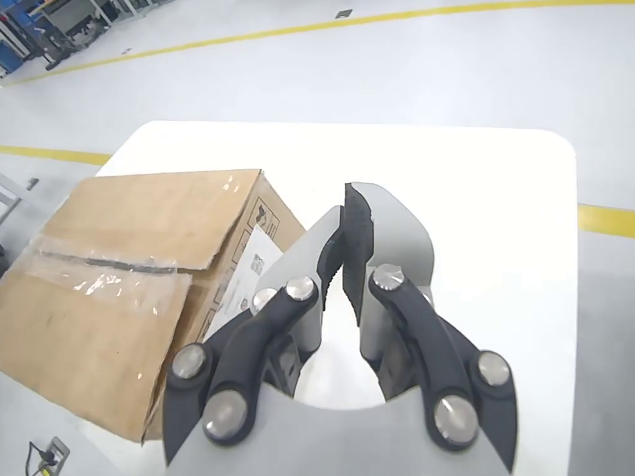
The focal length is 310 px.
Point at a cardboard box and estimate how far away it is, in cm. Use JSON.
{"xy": [126, 276], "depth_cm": 27.9}
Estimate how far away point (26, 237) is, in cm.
177.4
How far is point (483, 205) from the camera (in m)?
0.40
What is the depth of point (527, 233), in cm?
36.5
